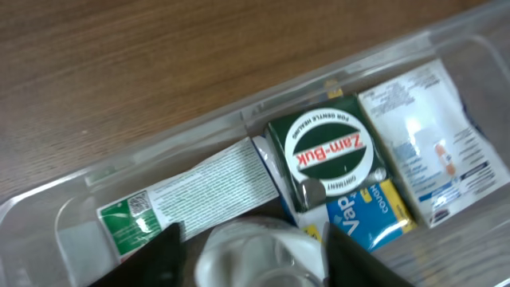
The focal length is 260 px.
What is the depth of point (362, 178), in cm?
15.8
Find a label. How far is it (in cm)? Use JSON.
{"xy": [199, 198], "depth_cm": 18.2}
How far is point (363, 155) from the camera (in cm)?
16.1
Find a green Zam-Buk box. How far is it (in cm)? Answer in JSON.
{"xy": [330, 163], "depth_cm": 16.1}
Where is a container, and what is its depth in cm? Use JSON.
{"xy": [53, 214], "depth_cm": 20.9}
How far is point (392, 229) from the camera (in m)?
0.183
